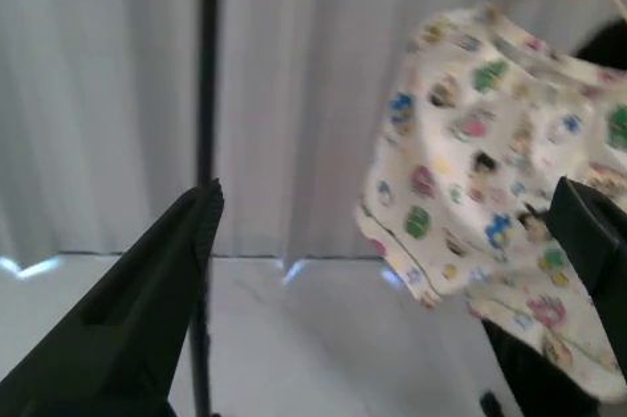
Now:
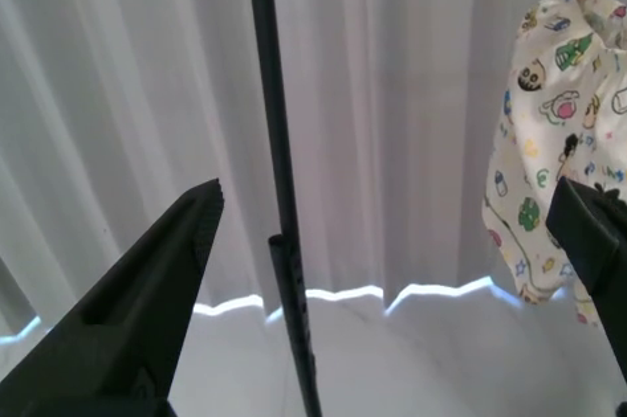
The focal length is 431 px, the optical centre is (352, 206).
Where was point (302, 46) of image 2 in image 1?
[236, 13]
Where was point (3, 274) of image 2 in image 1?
out of view
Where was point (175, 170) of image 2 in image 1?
[70, 119]
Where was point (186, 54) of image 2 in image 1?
out of view
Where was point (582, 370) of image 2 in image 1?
[458, 363]
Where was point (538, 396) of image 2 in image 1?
[418, 386]
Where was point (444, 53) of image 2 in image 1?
[378, 50]
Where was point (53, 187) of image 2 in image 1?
out of view
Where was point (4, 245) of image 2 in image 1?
out of view
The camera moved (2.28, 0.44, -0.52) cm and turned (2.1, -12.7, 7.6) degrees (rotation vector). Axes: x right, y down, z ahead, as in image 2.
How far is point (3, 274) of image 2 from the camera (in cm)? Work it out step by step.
In image 1: out of view, so can't triangulate
Depth ~ 121.3 cm
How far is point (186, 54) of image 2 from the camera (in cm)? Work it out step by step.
In image 1: out of view, so can't triangulate
Depth ~ 99.3 cm
